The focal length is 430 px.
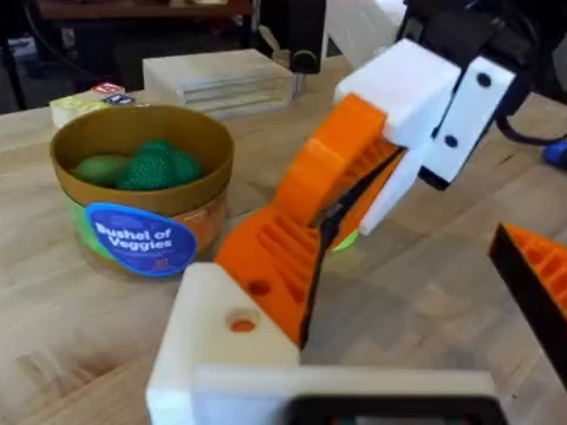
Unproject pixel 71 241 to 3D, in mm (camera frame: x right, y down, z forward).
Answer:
(-190, 26, 393)

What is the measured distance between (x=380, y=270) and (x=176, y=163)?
21.0 centimetres

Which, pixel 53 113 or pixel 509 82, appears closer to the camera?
pixel 509 82

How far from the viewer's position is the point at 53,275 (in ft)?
1.18

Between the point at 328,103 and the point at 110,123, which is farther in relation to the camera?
the point at 328,103

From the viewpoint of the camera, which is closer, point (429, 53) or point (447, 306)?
point (429, 53)

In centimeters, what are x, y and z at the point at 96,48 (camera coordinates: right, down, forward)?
(-61.0, -53.4, 143.3)

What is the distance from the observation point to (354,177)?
17.3 centimetres

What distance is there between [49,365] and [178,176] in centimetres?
15.7

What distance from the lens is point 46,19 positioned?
127.4 cm

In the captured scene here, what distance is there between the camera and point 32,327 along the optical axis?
31.9 cm

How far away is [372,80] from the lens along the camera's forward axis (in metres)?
0.18

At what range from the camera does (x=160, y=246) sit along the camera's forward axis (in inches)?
13.07

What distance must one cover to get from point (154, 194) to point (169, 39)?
3131 mm

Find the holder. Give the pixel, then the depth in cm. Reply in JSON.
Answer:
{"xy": [142, 204], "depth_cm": 30.1}

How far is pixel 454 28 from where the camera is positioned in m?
0.20

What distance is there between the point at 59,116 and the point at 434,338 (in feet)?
1.59

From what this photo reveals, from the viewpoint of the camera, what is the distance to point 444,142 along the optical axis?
0.23 m
